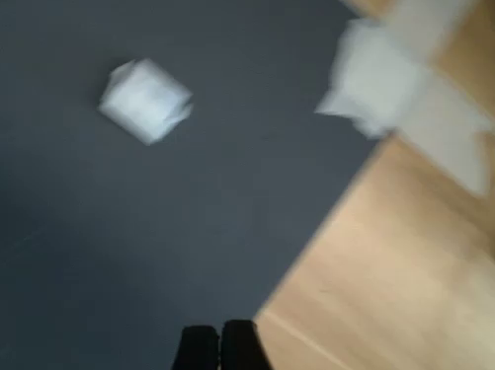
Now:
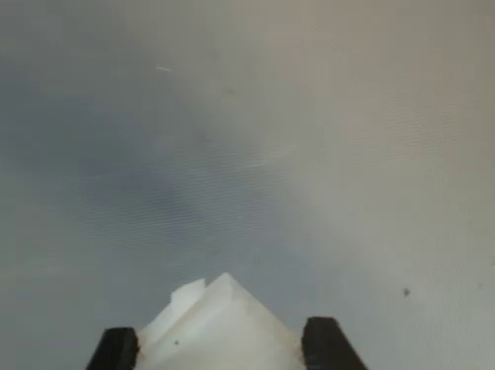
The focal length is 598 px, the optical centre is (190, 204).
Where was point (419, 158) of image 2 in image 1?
[243, 39]
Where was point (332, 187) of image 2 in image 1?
[193, 66]
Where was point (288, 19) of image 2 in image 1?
out of view
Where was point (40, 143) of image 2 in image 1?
out of view
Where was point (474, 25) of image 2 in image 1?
out of view
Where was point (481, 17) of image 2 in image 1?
out of view
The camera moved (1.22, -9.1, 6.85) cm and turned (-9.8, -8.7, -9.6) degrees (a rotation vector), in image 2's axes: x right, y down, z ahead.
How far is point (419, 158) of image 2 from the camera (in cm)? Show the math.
Match in image 1: (243, 39)
Lens distortion: small
Without the rotation = (243, 39) rotated by (9.8, 8.7, 9.6) degrees = (382, -64)
Disparity in y = -64 − 158 = -222 px
Pixels from centre = -64 − 204 = -268 px
Depth = (focal length × move down − pixels from centre × move ahead) ÷ disparity = (598 × (-9.1) − (-268) × 6.85) ÷ (-222) = (-5441.8 − (-1835.8)) ÷ (-222) = -3606 ÷ (-222) = 16.2 cm
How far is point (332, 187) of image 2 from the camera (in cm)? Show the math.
Match in image 1: (193, 66)
Lens distortion: small
Without the rotation = (193, 66) rotated by (9.8, 8.7, 9.6) degrees = (321, -40)
Disparity in y = -40 − 187 = -227 px
Pixels from centre = -40 − 204 = -244 px
Depth = (focal length × move down − pixels from centre × move ahead) ÷ disparity = (598 × (-9.1) − (-244) × 6.85) ÷ (-227) = (-5441.8 − (-1671.4)) ÷ (-227) = -3770.4 ÷ (-227) = 16.6 cm
